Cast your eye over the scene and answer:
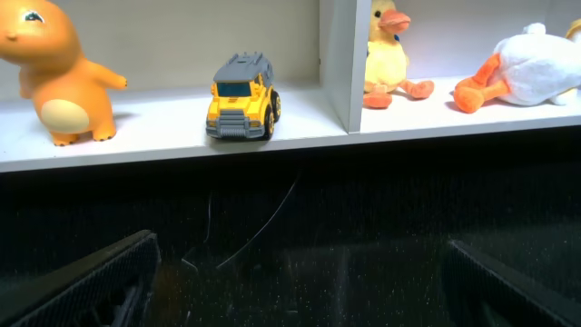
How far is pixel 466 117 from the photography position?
31.5 centimetres

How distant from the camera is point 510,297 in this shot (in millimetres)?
66

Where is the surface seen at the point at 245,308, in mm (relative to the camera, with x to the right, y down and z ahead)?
(-32, 120, 245)

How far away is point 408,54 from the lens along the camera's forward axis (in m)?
0.420

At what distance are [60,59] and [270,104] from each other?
0.198 meters

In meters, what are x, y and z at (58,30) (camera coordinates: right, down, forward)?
(-0.199, -0.118, 0.257)

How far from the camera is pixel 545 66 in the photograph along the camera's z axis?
297 mm

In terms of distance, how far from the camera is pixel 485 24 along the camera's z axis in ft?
1.326

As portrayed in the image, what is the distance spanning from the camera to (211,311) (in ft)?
0.800

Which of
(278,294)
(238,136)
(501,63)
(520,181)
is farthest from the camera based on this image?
(520,181)

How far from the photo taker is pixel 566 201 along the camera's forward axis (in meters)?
0.330

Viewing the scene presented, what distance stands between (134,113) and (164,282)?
0.220 m

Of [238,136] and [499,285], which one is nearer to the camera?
[499,285]

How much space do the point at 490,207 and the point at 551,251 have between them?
0.066m

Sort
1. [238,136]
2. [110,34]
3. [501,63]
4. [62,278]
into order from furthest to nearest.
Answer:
1. [110,34]
2. [501,63]
3. [238,136]
4. [62,278]

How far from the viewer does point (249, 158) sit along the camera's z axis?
0.447 m

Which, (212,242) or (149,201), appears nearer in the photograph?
(212,242)

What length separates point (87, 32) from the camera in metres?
0.413

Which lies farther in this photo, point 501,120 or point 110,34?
point 110,34

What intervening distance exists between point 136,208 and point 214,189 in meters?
0.097

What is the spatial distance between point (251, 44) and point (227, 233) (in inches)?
10.96

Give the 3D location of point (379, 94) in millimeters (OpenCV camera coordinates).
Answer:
(110, -81, 342)

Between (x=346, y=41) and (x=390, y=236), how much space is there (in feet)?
0.651
